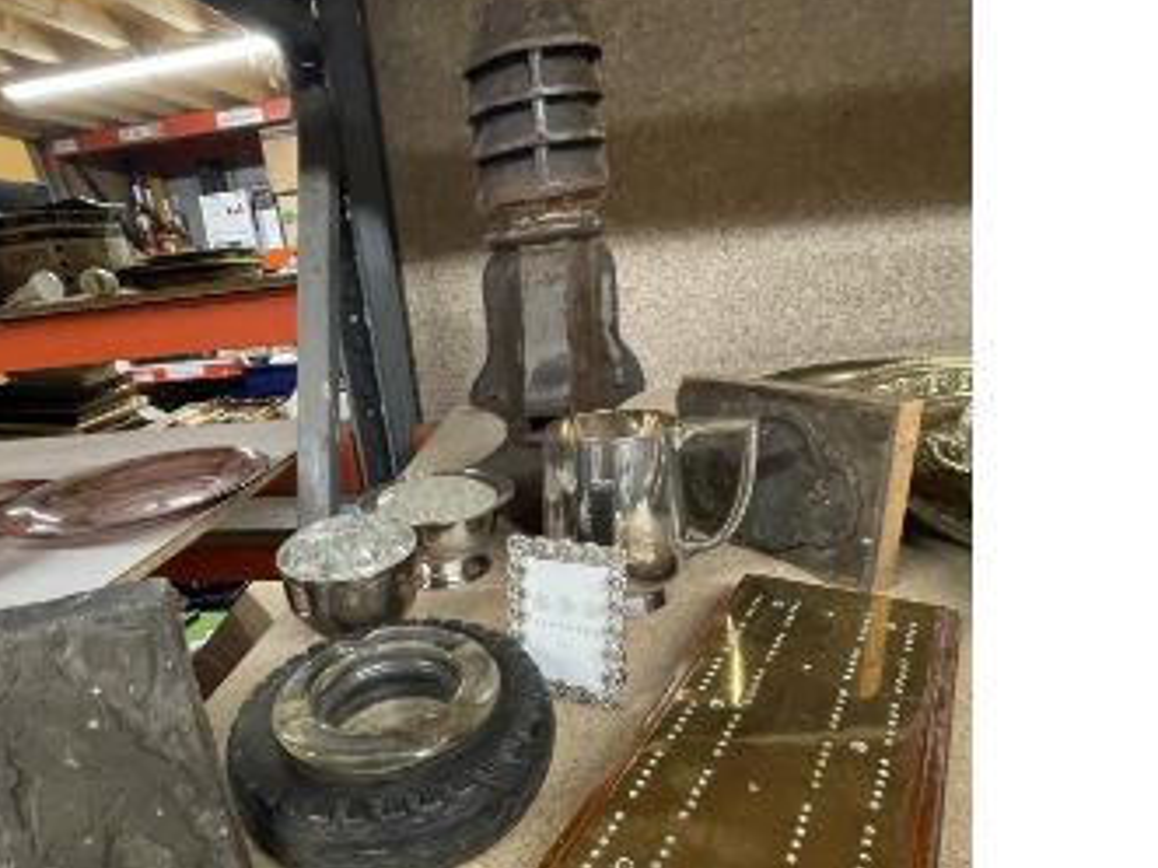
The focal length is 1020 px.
Query: Quick one: depth of pixel (29, 726)? Tell me briefly.
Result: It's roughly 387 millimeters from the lens.
Query: Camera-to-textured metal printing block at (96, 789) range? Tell me briefly.
Result: About 401 millimeters.
Query: From the camera's point of view, which is nearer: the rubber tyre ashtray at (393, 792) or the brass tray at (935, 428)? Tell me briefly.
Result: Should be the rubber tyre ashtray.
Query: camera to the small silver cup at (634, 491) distance pls
Tell me briefly.
Result: Depth: 628 millimeters.
